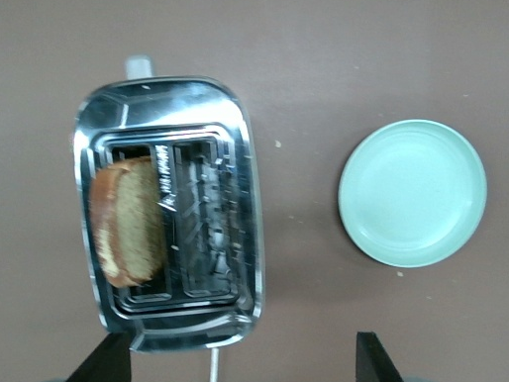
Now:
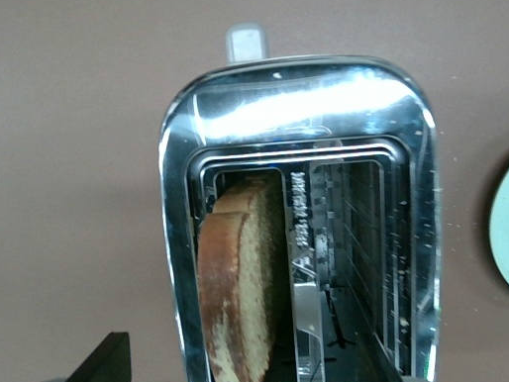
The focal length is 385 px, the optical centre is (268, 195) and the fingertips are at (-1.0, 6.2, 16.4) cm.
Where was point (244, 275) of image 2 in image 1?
[122, 204]
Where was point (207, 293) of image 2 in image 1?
[93, 211]
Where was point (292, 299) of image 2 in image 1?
[163, 230]
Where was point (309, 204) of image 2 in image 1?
[170, 166]
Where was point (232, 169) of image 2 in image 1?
[121, 145]
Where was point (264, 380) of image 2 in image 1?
[146, 285]
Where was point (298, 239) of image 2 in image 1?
[162, 188]
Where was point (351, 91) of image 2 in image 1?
[190, 97]
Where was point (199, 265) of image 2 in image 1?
[90, 195]
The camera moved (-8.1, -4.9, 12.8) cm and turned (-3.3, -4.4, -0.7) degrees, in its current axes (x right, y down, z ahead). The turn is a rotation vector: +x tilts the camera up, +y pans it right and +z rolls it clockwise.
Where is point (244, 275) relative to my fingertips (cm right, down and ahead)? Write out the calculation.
Match in image 1: (122, 204)
Lens distortion: small
With the camera's turn undone = (122, 204) rotated by (3.3, 4.4, 0.7) degrees = (155, 180)
Parallax in y = 180 - 275 = -95 px
Pixels from centre = 180 - 195 = -15 px
Depth = (focal length * move down - pixels from centre * move ahead) / parallax = (385 * (-4.9) - (-15) * 12.8) / (-95) = (-1886.5 - (-192)) / (-95) = -1694.5 / (-95) = 17.8 cm
Right of the camera = (x - centre x) * depth / focal length = (244 - 268) * 17.8 / 385 = -1.1 cm
Down from the camera = (y - centre y) * depth / focal length = (275 - 195) * 17.8 / 385 = 3.7 cm
From the fingertips = (right, down, depth) - fingertips = (-1.1, 3.7, 17.8) - (-1.0, 6.2, 16.4) = (-0.1, -2.5, 1.4) cm
Between the fingers? no
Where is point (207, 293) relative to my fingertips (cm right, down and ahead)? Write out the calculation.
Match in image 1: (93, 211)
Lens distortion: small
With the camera's turn undone = (93, 211) rotated by (3.3, 4.4, 0.7) degrees = (128, 187)
Parallax in y = 187 - 293 = -106 px
Pixels from centre = 187 - 195 = -8 px
Depth = (focal length * move down - pixels from centre * move ahead) / parallax = (385 * (-4.9) - (-8) * 12.8) / (-106) = (-1886.5 - (-102.4)) / (-106) = -1784.1 / (-106) = 16.8 cm
Right of the camera = (x - centre x) * depth / focal length = (207 - 268) * 16.8 / 385 = -2.7 cm
Down from the camera = (y - centre y) * depth / focal length = (293 - 195) * 16.8 / 385 = 4.3 cm
From the fingertips = (right, down, depth) - fingertips = (-2.7, 4.3, 16.8) - (-1.0, 6.2, 16.4) = (-1.7, -1.9, 0.4) cm
Between the fingers? no
